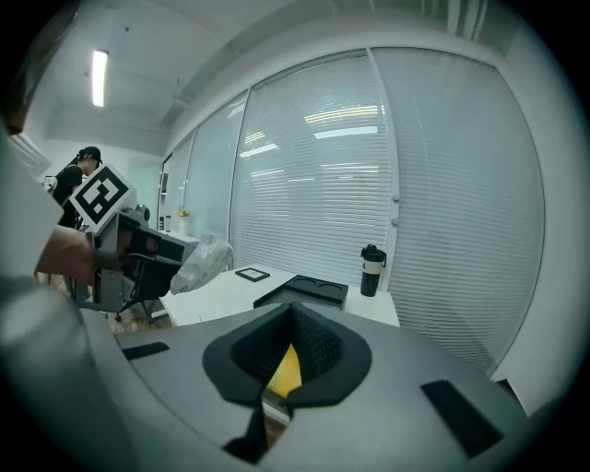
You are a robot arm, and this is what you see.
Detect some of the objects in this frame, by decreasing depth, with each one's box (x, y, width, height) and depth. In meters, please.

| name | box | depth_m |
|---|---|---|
| white window blind | [160, 131, 35, 100] | 1.709 |
| white window blind | [184, 93, 62, 147] | 1.182 |
| white window blind | [230, 56, 161, 228] | 0.725 |
| black cap | [360, 244, 26, 19] | 0.508 |
| black and white tumbler | [360, 244, 26, 53] | 0.496 |
| black tray | [254, 276, 94, 34] | 0.426 |

